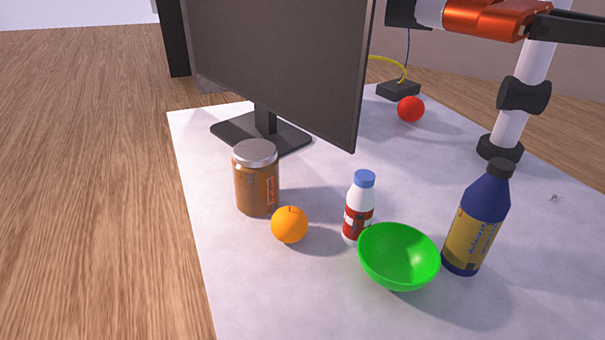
Query: The jar at x=256, y=177 nearer to the lens than the monitor at x=285, y=66? Answer yes or no.
Result: yes
Query: Point x=438, y=185 nearer to the lens than the bottle at x=358, y=206? Answer yes or no.
Result: no
Query: Point x=365, y=5 nearer to the lens than point x=283, y=64? Answer yes or no.
Result: yes
Query: The bowl at x=398, y=256 nearer to the lens than point x=574, y=187? Answer yes or no.
Result: yes
Query: How far does point x=461, y=270 lie from the point of view of this shot?
Result: 0.489 m
